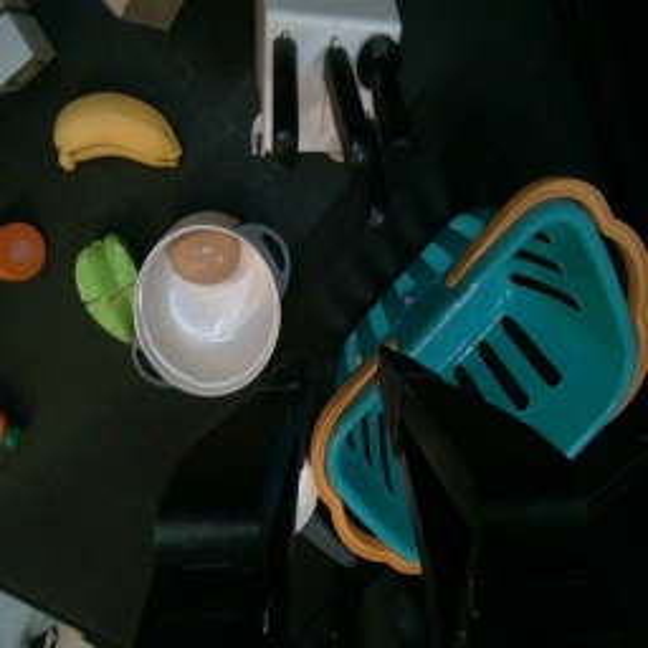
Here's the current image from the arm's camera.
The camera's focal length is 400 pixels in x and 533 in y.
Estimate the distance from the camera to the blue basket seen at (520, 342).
39.9 centimetres
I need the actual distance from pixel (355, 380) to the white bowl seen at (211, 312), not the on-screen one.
16.1 centimetres
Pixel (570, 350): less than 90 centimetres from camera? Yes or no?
yes
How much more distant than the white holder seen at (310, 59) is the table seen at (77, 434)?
20.0 centimetres
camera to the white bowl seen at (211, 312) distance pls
37.9 centimetres
